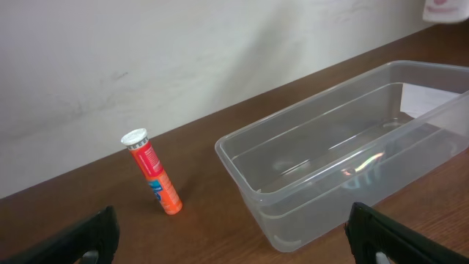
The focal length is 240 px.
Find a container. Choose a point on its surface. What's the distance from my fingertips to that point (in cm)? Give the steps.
Where the fingertips would meet: at (232, 216), depth ≈ 9.5 cm
Container: at (331, 154), depth ≈ 37.2 cm
Ahead = object depth - fingertip depth = 37.2 - 9.5 = 27.7 cm
Right of the fingertips ≈ 15.2 cm
Down from the fingertips ≈ 0.0 cm
Straight-line distance = √(ahead² + right² + down²) = √(27.7² + 15.2² + 0.0²) = 31.6 cm
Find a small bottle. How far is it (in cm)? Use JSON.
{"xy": [134, 139], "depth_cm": 29.2}
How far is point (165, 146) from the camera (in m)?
0.55
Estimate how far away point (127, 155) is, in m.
0.57
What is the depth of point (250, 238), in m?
0.28
